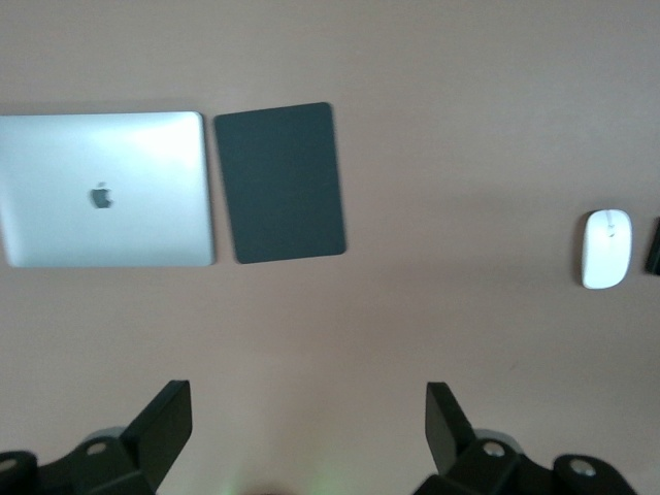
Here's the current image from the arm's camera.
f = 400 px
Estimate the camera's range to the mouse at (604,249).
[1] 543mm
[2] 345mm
[1]
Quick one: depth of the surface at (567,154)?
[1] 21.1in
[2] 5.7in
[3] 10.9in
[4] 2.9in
[1]
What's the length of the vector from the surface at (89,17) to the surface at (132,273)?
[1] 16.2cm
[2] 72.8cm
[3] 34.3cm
[3]
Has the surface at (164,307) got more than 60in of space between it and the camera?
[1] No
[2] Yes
[1]
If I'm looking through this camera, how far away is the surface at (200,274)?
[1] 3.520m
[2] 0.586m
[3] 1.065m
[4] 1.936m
[2]
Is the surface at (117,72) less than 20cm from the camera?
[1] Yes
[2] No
[2]
